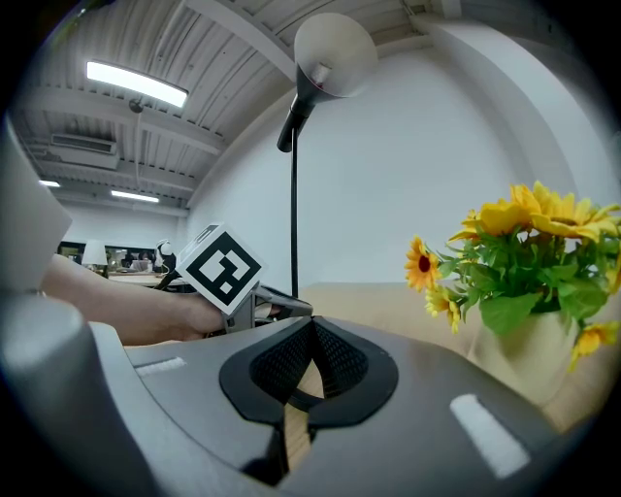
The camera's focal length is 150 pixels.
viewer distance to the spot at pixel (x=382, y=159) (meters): 0.691
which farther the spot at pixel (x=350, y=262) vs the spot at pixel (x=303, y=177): spot at pixel (x=303, y=177)
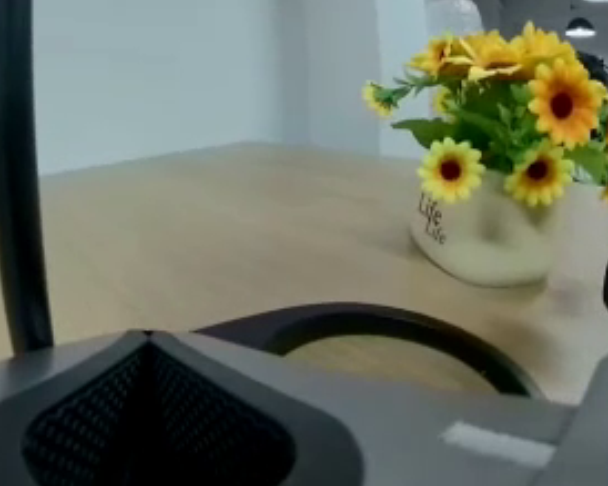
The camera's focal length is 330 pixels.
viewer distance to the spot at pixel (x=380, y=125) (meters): 0.985
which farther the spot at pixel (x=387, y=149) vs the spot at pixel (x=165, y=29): spot at pixel (x=387, y=149)
